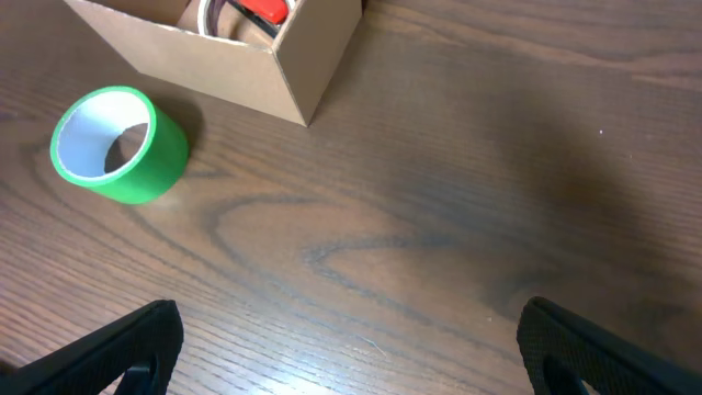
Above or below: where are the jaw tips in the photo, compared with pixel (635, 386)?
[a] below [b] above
[b] above
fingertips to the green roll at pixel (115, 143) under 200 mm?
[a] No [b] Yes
[a] No
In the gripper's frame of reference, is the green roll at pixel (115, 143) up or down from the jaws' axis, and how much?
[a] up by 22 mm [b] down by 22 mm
[b] down by 22 mm
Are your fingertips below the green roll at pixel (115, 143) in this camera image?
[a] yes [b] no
[a] yes
